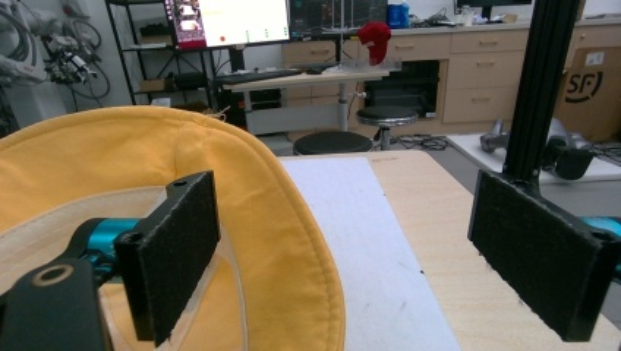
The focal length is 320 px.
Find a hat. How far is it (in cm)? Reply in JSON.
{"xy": [374, 34], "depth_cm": 152.6}
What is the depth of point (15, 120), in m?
2.44
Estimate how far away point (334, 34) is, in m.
1.78
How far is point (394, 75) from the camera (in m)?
2.60
